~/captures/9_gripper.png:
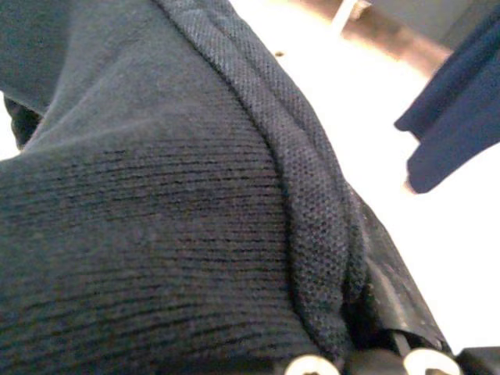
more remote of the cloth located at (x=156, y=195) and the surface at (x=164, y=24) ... The surface at (x=164, y=24)
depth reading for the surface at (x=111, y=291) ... 7 cm
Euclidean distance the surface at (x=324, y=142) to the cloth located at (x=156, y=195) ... 4 cm
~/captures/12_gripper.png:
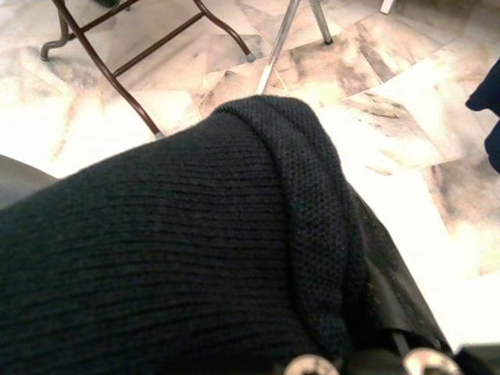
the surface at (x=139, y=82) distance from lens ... 101 cm
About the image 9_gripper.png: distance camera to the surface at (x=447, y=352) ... 8 cm
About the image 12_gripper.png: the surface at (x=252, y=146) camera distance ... 7 cm
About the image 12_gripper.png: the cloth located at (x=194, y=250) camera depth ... 7 cm
